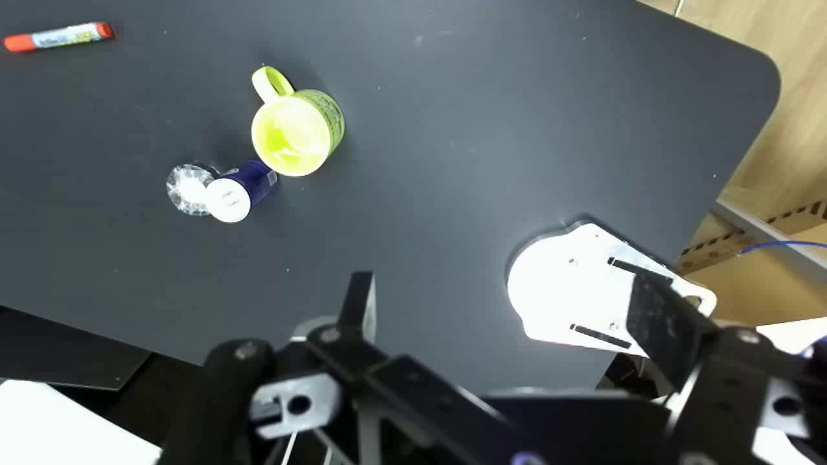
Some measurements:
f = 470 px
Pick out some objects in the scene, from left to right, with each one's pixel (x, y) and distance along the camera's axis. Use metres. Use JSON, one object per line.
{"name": "red marker", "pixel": [85, 33], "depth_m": 0.558}
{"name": "clear plastic lid", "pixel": [186, 185], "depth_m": 0.622}
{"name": "blue cylindrical container", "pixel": [230, 197], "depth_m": 0.536}
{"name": "yellow-green mug", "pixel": [294, 133], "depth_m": 0.584}
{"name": "white metal plate", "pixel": [555, 283], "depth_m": 0.653}

